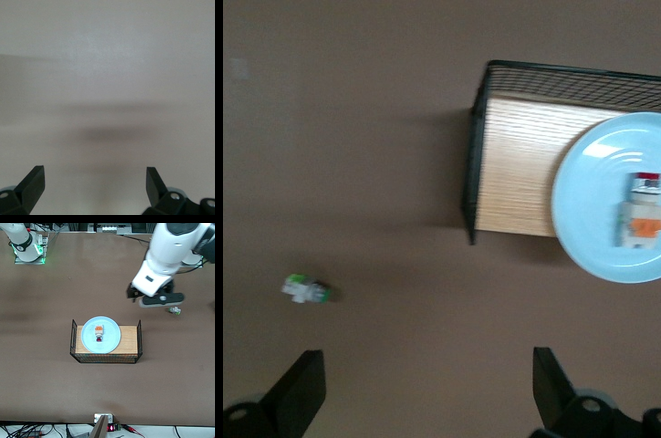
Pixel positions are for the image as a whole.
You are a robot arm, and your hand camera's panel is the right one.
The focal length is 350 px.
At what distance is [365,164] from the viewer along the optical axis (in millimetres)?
551

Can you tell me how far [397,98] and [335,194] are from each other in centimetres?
17.6

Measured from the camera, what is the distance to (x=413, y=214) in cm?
56.3

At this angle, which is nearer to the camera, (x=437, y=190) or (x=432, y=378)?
(x=437, y=190)

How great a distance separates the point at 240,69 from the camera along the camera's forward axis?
1.746ft

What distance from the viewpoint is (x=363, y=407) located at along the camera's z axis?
24.57 inches

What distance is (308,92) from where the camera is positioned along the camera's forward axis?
21.06 inches

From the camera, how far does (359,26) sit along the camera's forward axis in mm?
517

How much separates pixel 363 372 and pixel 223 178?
0.393m

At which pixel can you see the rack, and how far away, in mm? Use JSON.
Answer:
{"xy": [515, 164], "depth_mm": 388}

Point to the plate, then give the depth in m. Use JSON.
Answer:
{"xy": [587, 197], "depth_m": 0.380}

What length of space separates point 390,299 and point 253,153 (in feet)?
1.025

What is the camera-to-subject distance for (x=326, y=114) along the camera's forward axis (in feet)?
1.771

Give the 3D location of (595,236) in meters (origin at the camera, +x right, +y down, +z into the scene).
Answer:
(0.171, 0.020, 0.387)

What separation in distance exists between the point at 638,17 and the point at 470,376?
0.622 m

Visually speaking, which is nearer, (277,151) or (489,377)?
(277,151)

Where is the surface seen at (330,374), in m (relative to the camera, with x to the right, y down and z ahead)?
(-0.194, 0.271, 0.615)

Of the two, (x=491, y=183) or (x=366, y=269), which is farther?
(x=366, y=269)

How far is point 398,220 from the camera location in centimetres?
56.5
